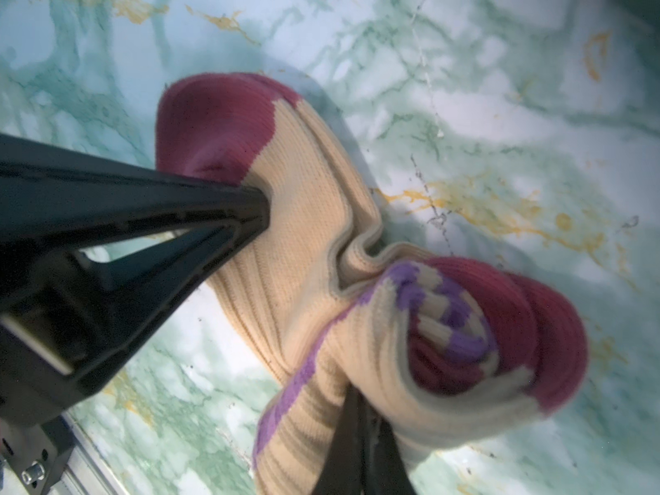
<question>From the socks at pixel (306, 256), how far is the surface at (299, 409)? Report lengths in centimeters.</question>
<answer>4.9 cm</answer>
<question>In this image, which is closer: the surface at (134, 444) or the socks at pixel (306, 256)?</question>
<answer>the socks at pixel (306, 256)</answer>
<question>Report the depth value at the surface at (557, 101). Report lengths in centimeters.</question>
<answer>7.6 cm</answer>
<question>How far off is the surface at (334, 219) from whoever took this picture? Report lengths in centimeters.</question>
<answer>10.4 cm</answer>
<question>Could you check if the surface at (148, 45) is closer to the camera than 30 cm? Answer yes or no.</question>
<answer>yes</answer>
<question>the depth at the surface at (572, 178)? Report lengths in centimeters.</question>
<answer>7.7 cm</answer>
